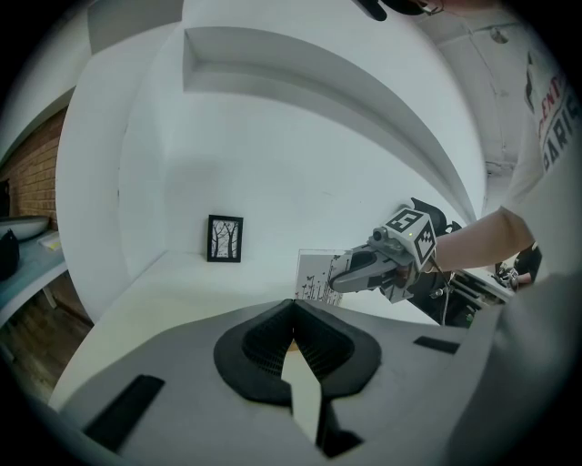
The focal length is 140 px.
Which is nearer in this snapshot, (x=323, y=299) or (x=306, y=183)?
(x=323, y=299)

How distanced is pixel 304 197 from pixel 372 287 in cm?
37.6

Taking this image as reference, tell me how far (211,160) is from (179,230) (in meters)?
0.26

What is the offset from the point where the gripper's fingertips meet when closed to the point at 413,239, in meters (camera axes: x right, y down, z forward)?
(0.160, -0.043, 0.044)

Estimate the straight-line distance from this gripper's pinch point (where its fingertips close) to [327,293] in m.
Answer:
0.11

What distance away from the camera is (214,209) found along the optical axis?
0.41 meters

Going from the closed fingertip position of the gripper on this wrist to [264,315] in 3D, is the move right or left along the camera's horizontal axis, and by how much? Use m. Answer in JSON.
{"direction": "left", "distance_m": 0.026}

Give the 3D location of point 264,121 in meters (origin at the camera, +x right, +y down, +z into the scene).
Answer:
(-0.091, -0.365, 0.375)

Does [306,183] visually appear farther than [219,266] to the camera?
Yes

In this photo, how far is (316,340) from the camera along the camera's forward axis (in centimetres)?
7.5

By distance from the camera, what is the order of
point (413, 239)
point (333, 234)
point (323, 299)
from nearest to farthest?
point (413, 239) < point (323, 299) < point (333, 234)

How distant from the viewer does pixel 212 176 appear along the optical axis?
0.38 m

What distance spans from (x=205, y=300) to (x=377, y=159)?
0.81 meters

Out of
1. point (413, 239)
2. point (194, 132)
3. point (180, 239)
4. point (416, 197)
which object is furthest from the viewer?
point (416, 197)

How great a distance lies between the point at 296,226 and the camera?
1.663 feet

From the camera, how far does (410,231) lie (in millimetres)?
166

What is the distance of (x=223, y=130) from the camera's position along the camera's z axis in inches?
13.77

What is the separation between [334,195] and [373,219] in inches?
10.23

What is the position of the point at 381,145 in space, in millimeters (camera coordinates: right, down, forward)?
(422, -412, 516)

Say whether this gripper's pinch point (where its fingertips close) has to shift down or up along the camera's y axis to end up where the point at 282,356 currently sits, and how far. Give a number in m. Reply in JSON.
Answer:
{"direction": "down", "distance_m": 0.041}

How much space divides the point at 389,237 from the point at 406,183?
0.69m

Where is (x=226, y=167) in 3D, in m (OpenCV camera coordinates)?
(-0.205, -0.204, 0.388)

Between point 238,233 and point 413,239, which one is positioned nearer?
point 413,239

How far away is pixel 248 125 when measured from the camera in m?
0.37

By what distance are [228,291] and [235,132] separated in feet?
1.54

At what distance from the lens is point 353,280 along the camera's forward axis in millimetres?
182

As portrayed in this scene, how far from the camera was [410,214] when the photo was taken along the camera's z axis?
0.19m
